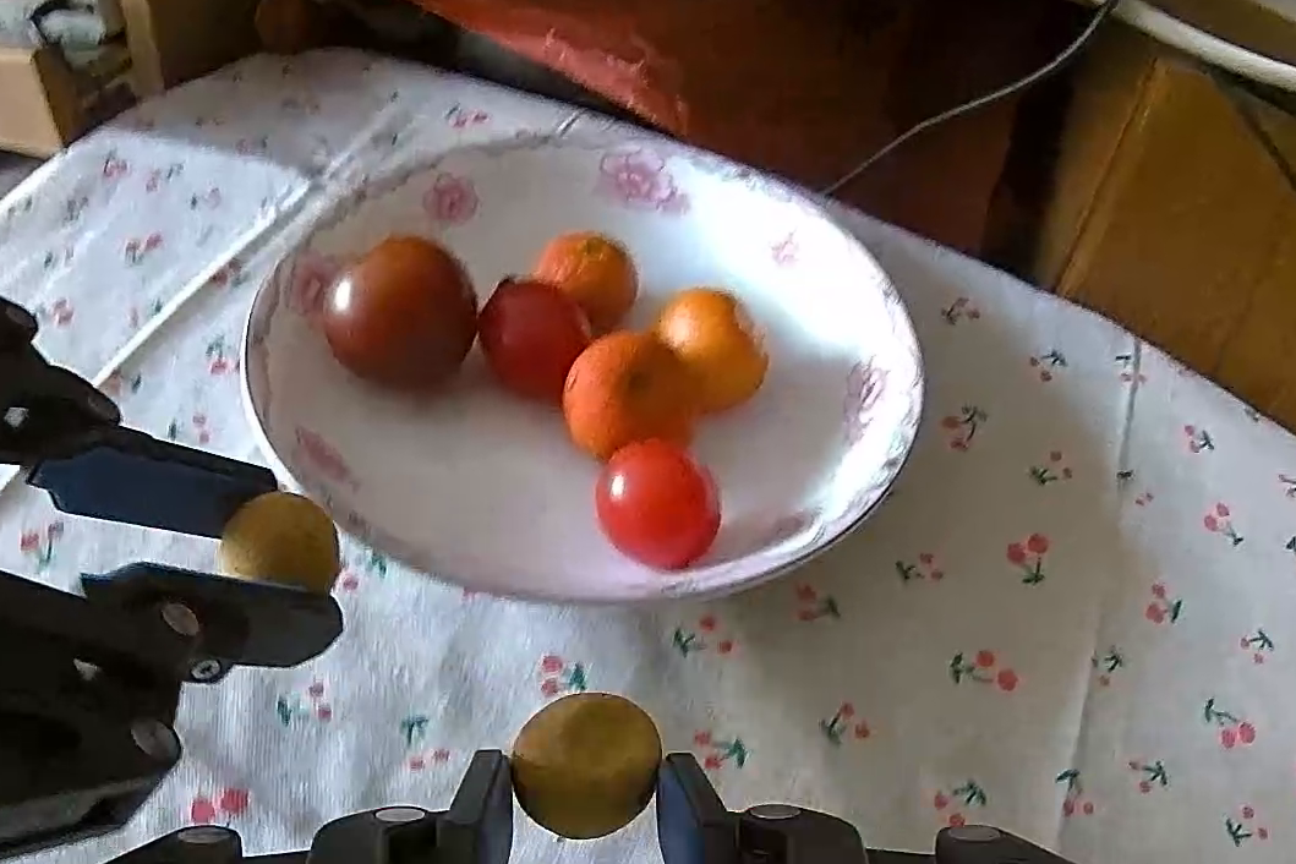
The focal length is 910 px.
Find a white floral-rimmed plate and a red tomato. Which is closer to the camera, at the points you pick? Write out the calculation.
White floral-rimmed plate: at (468, 484), depth ≈ 23.5 cm
Red tomato: at (659, 512), depth ≈ 20.4 cm
Comparison: 20.4 < 23.5
Answer: red tomato
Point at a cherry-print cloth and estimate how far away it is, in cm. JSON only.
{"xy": [1121, 628], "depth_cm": 22.1}
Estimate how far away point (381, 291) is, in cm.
22.7
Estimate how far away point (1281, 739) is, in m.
0.199
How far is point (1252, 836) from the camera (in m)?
0.184
